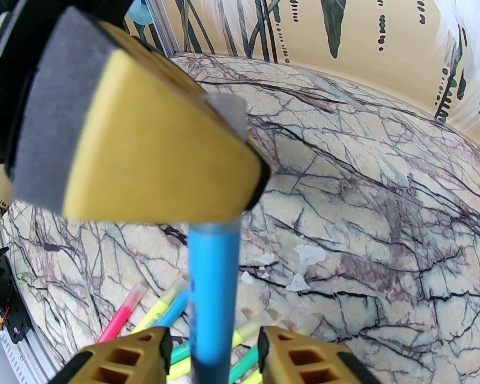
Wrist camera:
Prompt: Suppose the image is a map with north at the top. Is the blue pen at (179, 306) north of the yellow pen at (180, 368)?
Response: yes

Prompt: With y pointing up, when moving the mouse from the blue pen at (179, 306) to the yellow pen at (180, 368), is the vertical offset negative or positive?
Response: negative

